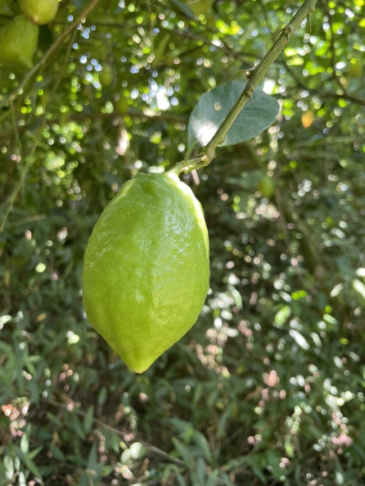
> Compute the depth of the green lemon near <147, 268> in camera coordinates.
Around 238 mm.
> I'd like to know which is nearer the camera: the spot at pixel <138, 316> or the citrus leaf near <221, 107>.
Should be the spot at pixel <138, 316>.
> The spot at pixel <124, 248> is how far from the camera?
Around 239 mm.
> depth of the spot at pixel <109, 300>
It's about 238 mm away.
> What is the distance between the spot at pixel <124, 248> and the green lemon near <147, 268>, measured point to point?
Roughly 14 mm in a straight line.
